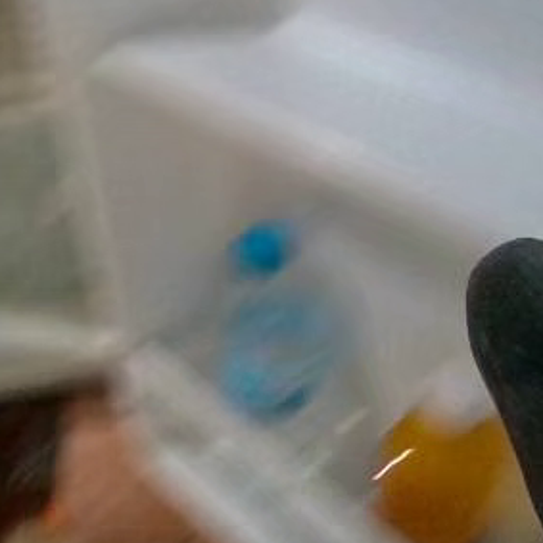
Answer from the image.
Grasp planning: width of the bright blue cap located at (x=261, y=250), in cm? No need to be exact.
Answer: 4
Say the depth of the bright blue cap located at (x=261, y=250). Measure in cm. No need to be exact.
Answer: 43
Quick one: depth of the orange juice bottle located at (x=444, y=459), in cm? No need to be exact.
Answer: 37
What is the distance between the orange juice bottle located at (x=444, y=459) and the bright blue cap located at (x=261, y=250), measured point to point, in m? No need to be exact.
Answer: 0.14
